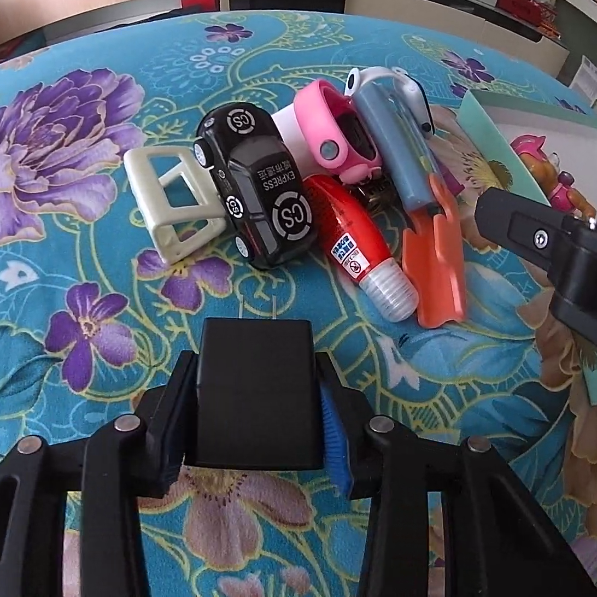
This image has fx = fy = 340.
To pan the camera from the pink watch toward the black toy car, which way should it turn, right or left? Answer: left
If the pink watch tows the black toy car behind it, which way is the pair heading in the image, left or right? Answer: right
